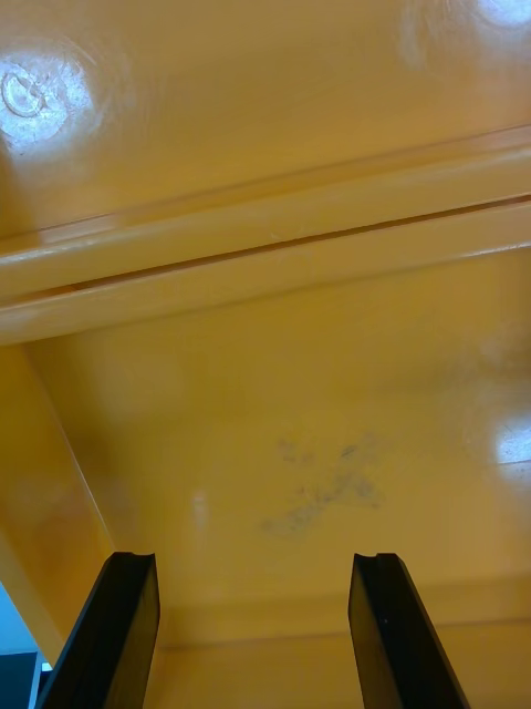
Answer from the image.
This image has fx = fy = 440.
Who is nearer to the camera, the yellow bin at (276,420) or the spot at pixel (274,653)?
yellow bin at (276,420)
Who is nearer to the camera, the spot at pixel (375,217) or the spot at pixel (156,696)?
spot at pixel (375,217)
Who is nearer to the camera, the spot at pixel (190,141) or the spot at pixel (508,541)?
spot at pixel (190,141)
